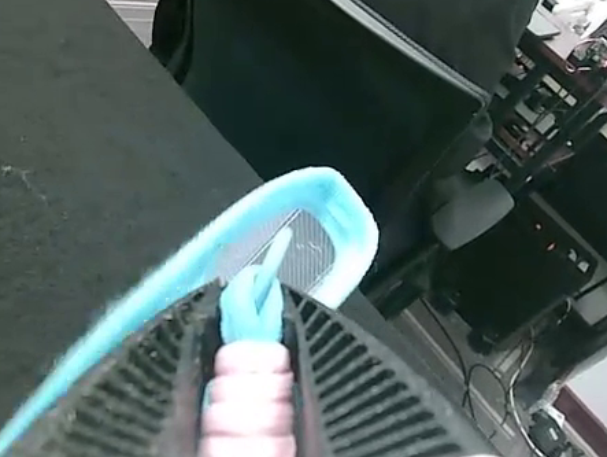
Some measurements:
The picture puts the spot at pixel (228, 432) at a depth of 11.0 centimetres.
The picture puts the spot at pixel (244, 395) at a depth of 11.3 centimetres.
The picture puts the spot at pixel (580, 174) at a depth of 152.8 centimetres.
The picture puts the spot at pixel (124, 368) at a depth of 10.2 centimetres.
